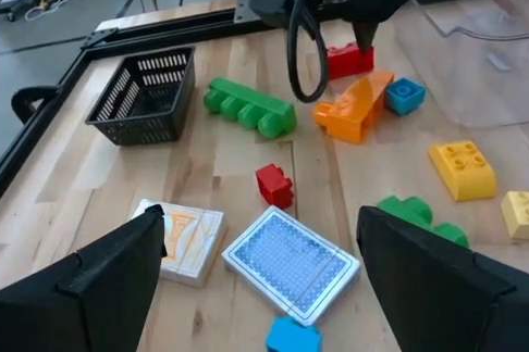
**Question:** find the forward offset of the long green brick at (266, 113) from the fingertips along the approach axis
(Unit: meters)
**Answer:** 0.297 m ahead.

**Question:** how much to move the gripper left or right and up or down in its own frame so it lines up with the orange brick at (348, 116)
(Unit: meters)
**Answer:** The alignment correction needed for the orange brick at (348, 116) in the gripper's own frame is 0.109 m to the right and 0.026 m down.

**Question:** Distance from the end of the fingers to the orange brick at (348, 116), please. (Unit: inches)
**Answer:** 11.1 in, roughly.

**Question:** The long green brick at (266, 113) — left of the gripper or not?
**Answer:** Nope.

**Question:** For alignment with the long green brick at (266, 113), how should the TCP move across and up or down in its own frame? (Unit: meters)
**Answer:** You'd move 0.027 m to the right and 0.032 m down.

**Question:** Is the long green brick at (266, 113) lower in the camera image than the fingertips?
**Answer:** Nope.

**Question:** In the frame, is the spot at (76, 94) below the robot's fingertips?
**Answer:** Nope.

